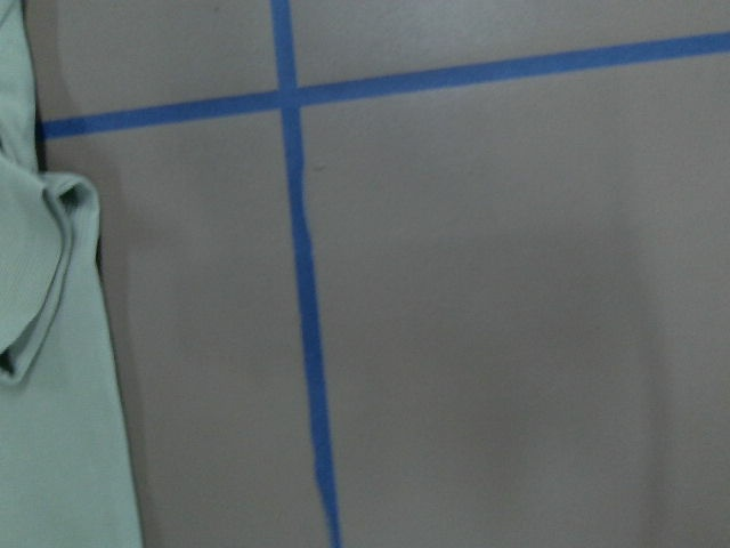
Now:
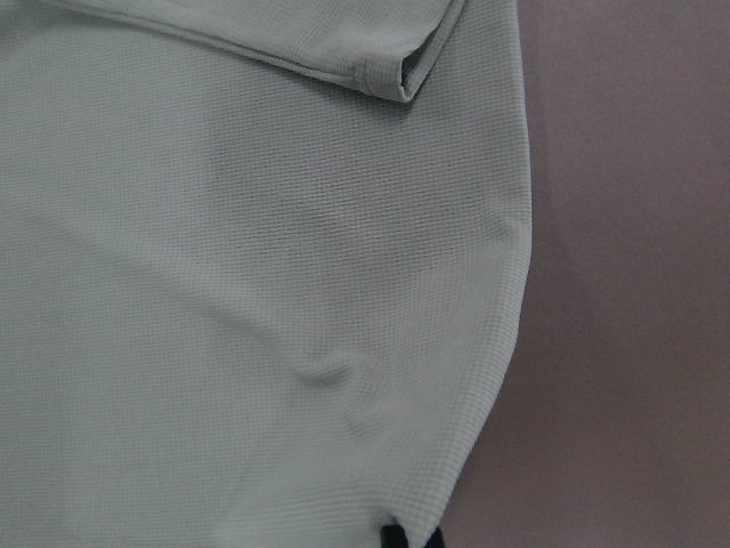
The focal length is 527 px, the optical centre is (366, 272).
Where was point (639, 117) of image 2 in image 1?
[210, 385]
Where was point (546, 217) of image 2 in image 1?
[144, 476]
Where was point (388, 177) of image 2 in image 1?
[11, 447]
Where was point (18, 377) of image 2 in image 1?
out of view
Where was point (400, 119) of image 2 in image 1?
[18, 393]
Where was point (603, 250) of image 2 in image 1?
[191, 503]
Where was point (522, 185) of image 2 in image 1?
[118, 452]
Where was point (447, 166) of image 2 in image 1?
[59, 435]
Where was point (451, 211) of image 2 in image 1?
[65, 476]
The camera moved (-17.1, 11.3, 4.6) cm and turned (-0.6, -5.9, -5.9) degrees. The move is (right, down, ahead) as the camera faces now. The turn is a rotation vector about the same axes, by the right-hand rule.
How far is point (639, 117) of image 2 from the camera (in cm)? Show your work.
Match in image 1: (210, 385)
Lens distortion: small
Without the rotation = (210, 385) rotated by (0.6, 5.9, 5.9) degrees = (258, 363)
Disparity in x = 258 - 639 = -381 px
Pixels from centre = 258 - 366 = -108 px
Depth = (focal length × move right - pixels from centre × move ahead) / disparity = (527 × (-17.1) - (-108) × 4.6) / (-381) = (-9011.7 - (-496.8)) / (-381) = -8514.9 / (-381) = 22.3 cm
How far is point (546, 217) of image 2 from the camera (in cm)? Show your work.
Match in image 1: (144, 476)
Lens distortion: small
Without the rotation = (144, 476) rotated by (0.6, 5.9, 5.9) degrees = (188, 442)
Disparity in x = 188 - 546 = -358 px
Pixels from centre = 188 - 366 = -178 px
Depth = (focal length × move right - pixels from centre × move ahead) / disparity = (527 × (-17.1) - (-178) × 4.6) / (-358) = (-9011.7 - (-818.8)) / (-358) = -8192.9 / (-358) = 22.9 cm
